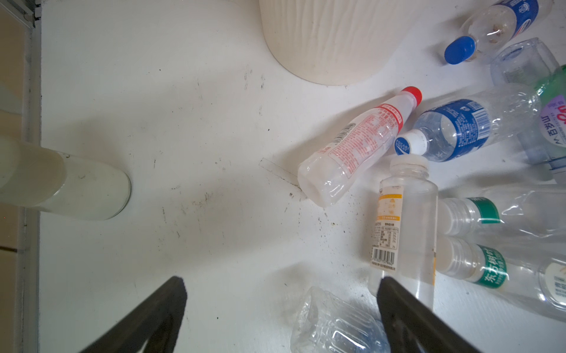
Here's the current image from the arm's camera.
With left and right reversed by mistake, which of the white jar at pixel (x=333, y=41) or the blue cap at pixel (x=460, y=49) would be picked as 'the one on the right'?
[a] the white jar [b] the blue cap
[a]
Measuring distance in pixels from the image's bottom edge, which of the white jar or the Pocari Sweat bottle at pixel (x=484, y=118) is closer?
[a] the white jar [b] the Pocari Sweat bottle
[b]
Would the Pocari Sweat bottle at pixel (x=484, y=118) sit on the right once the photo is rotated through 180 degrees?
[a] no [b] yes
[a]
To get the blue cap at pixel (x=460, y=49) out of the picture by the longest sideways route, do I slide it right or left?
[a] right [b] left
[b]
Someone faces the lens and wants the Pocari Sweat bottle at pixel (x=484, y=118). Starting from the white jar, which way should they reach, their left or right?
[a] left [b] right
[a]
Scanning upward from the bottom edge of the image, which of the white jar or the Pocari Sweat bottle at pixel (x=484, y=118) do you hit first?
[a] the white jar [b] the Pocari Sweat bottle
[b]
